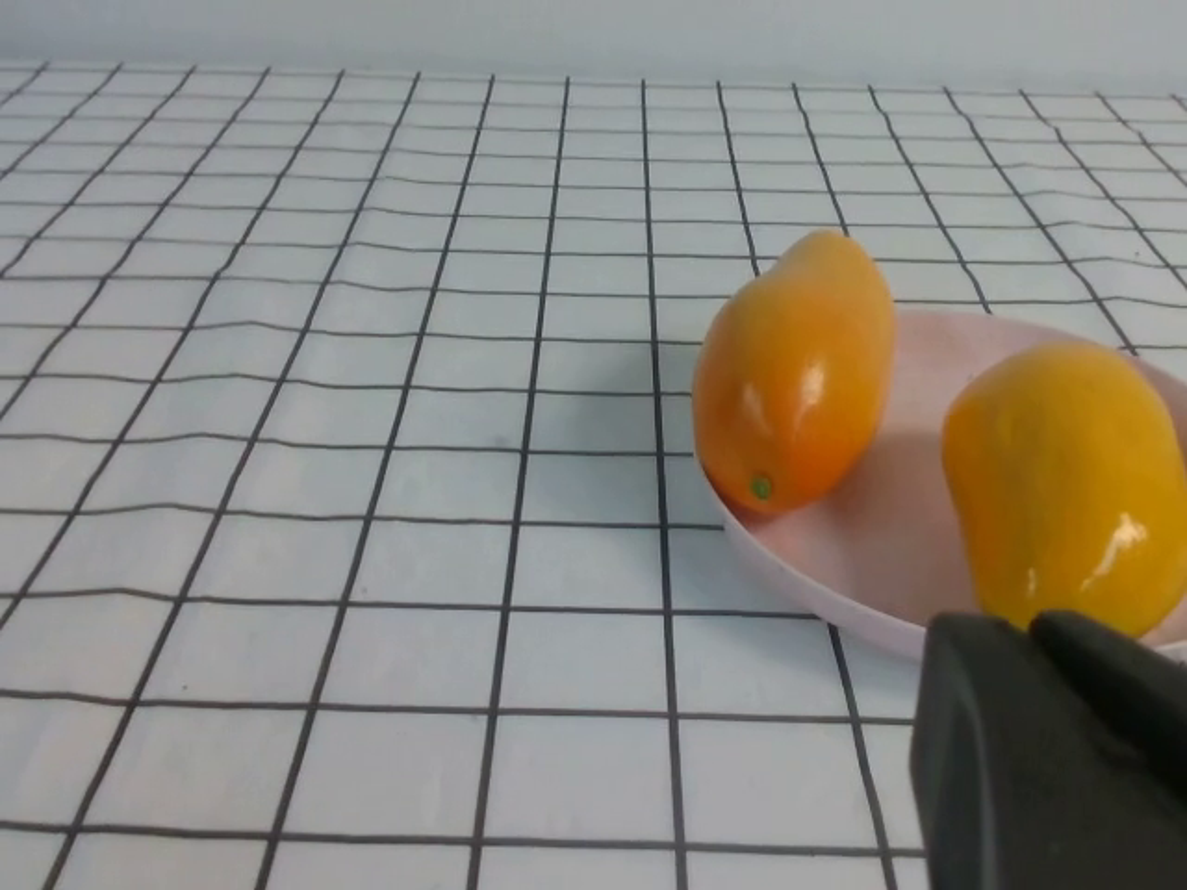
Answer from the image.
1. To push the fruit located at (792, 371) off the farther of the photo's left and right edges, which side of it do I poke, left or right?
right
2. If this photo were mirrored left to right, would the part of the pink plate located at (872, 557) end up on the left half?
yes
